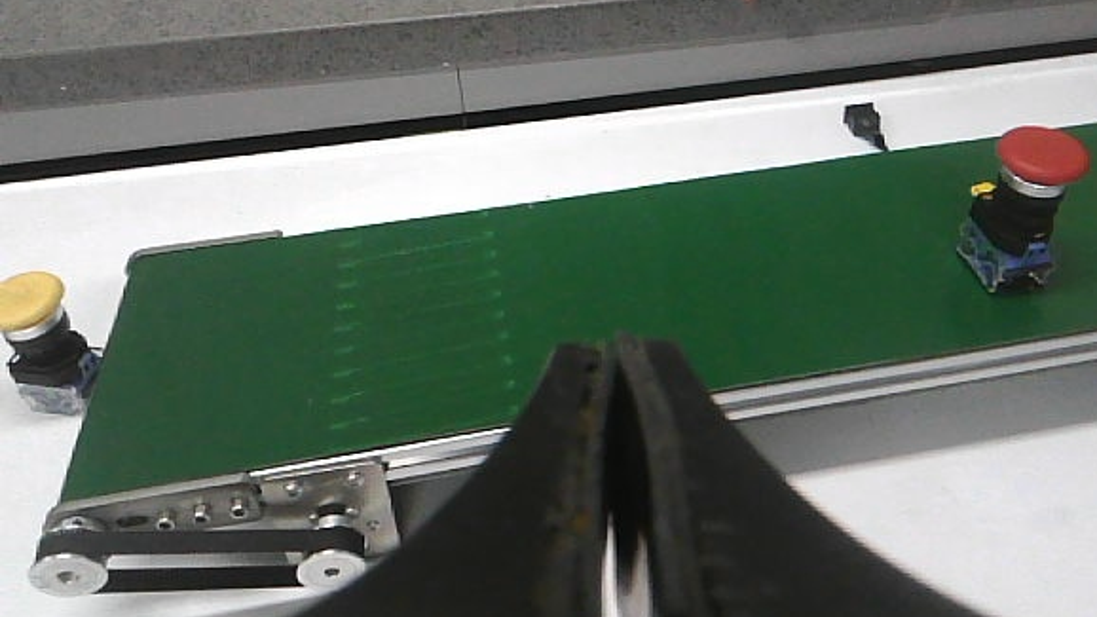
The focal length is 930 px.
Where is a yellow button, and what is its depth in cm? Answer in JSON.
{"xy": [38, 340], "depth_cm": 46.3}
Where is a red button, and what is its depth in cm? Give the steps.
Pixel: (1020, 209)
Endpoints: (988, 291), (1050, 128)
Size in the image = √((1050 - 988)² + (291 - 128)²) = 174 px
Real size ≈ 8.1 cm
Distance = focal length · real size / size in the image = 930 · 8.1 / 174 = 43.3 cm
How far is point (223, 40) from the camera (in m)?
0.62
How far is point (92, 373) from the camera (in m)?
0.49
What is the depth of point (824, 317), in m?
0.44
